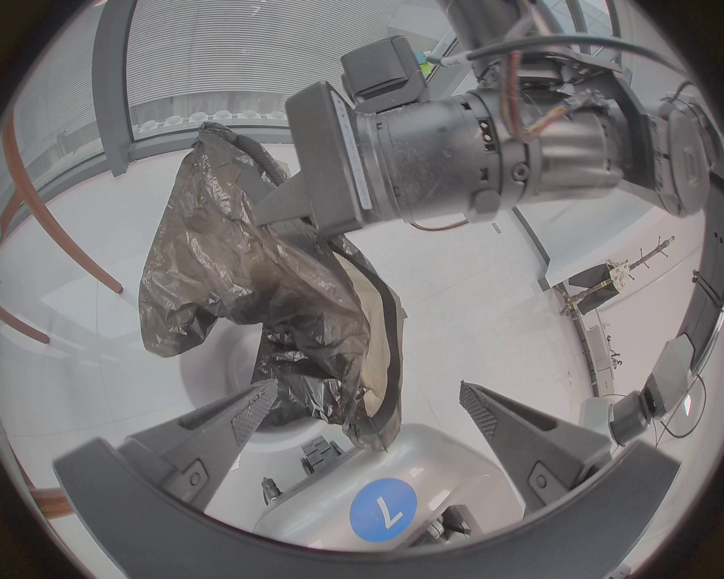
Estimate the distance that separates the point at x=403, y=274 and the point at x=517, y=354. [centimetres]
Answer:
Close to 77.7 centimetres.
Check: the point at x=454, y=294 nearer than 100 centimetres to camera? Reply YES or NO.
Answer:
YES
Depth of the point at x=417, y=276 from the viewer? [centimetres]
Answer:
Estimated at 74.8 centimetres.
